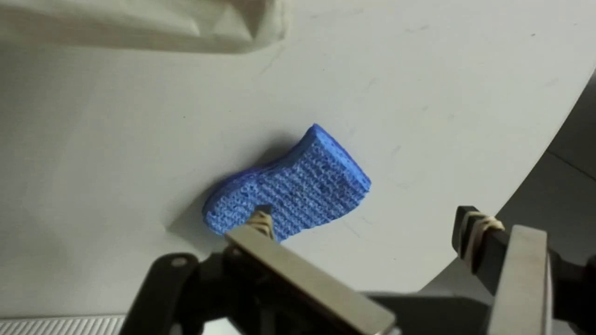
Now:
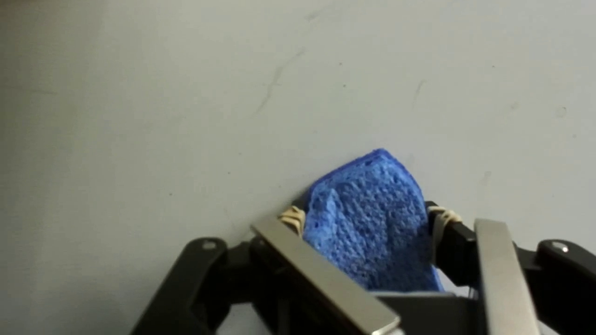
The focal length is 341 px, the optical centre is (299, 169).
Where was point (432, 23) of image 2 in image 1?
[389, 41]
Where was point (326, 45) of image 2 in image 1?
[317, 38]
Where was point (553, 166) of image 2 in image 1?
[437, 148]
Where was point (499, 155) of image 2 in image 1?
[408, 135]
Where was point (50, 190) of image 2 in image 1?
[90, 94]
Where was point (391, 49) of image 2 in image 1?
[359, 52]
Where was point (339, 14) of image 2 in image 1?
[331, 19]
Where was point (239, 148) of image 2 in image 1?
[241, 94]
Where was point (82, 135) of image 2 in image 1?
[125, 59]
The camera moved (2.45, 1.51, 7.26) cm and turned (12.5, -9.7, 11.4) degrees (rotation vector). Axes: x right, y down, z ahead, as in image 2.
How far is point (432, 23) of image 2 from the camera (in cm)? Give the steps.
In image 1: (389, 41)
Lens distortion: small
Without the rotation = (389, 41) rotated by (-12.5, 9.7, -11.4) degrees = (426, 95)
Disparity in y = 95 - 23 = 72 px
Pixels from centre = 95 - 169 = -74 px
Depth = (focal length * move down - pixels from centre * move ahead) / disparity = (341 * 1.51 - (-74) * 7.26) / 72 = (514.91 - (-537.24)) / 72 = 1052.15 / 72 = 14.6 cm
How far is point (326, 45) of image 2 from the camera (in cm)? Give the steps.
In image 1: (317, 38)
Lens distortion: small
Without the rotation = (317, 38) rotated by (-12.5, 9.7, -11.4) degrees = (355, 110)
Disparity in y = 110 - 45 = 65 px
Pixels from centre = 110 - 169 = -59 px
Depth = (focal length * move down - pixels from centre * move ahead) / disparity = (341 * 1.51 - (-59) * 7.26) / 65 = (514.91 - (-428.34)) / 65 = 943.25 / 65 = 14.5 cm
